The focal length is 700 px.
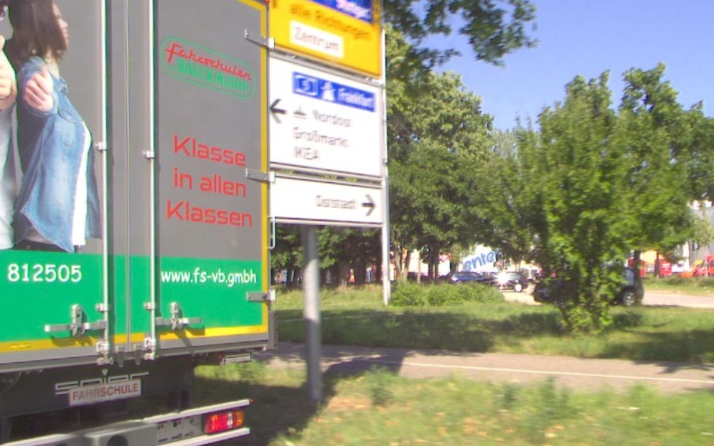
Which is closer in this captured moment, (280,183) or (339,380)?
(280,183)

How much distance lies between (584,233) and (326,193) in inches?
277

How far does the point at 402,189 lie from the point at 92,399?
124 feet

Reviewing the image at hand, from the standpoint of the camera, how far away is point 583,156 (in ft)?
42.3

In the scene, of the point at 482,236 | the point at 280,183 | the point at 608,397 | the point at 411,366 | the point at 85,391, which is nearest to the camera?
the point at 85,391

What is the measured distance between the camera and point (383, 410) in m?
7.52

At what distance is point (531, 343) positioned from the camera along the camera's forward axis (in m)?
13.9

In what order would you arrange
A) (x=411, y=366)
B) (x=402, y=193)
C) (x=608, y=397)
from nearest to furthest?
1. (x=608, y=397)
2. (x=411, y=366)
3. (x=402, y=193)

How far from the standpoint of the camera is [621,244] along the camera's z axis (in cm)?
1394

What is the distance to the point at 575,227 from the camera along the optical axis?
1435 centimetres

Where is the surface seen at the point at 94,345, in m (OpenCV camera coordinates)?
(-1.45, 0.67, 4.11)

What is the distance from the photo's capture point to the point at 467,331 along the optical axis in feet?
55.8

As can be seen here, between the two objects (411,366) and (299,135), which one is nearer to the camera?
(299,135)

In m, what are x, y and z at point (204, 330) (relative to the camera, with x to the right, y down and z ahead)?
(-0.99, 0.69, 4.75)

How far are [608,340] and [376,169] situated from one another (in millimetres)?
7845

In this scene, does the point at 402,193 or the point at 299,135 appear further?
the point at 402,193

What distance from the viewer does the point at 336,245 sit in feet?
163

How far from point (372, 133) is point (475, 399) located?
333 cm

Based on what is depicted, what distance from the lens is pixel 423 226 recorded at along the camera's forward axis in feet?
134

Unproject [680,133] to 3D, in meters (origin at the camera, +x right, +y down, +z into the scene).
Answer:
(9.18, -2.46, 19.30)

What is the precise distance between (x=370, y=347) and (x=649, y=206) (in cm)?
627

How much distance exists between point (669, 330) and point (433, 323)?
20.6 feet

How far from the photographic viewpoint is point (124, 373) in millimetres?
4570
